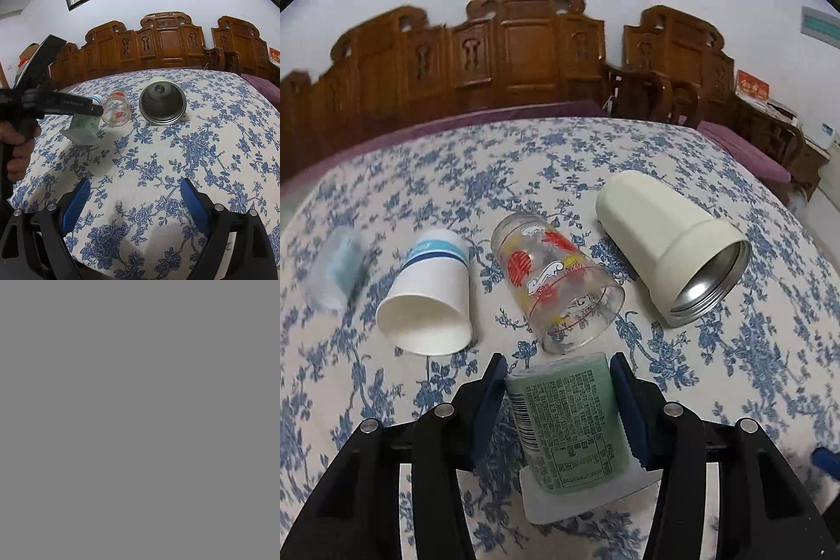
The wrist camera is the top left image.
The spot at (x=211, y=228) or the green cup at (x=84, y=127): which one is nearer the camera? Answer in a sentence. The spot at (x=211, y=228) and the green cup at (x=84, y=127) differ in depth, and the closer of them is the spot at (x=211, y=228).
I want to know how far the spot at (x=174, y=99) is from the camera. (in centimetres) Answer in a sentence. The z-distance from the camera to the spot at (x=174, y=99) is 26.4 centimetres.
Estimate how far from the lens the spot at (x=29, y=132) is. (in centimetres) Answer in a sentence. Looking through the camera, the spot at (x=29, y=132) is about 12.1 centimetres away.
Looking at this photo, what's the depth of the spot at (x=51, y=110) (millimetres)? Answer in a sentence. In this image, the depth of the spot at (x=51, y=110) is roughly 117 millimetres.
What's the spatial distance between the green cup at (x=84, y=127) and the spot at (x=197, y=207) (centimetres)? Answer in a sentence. A string stretched from the green cup at (x=84, y=127) to the spot at (x=197, y=207) would measure 18.3 centimetres.
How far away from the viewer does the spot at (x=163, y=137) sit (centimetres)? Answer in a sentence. The spot at (x=163, y=137) is at a depth of 24.1 centimetres.
